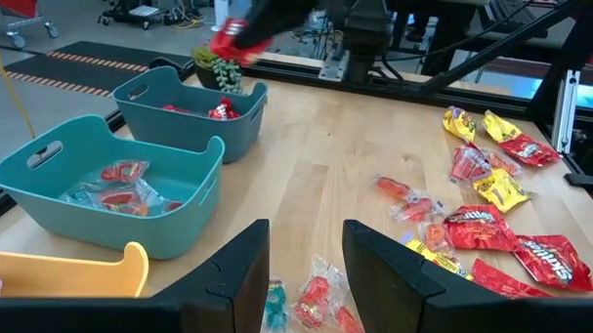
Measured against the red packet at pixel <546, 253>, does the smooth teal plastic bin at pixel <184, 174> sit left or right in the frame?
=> left
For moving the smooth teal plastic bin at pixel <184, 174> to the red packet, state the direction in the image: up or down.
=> down
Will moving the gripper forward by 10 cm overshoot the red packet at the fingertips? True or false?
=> false
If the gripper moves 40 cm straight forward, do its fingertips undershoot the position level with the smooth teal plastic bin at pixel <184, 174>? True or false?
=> false
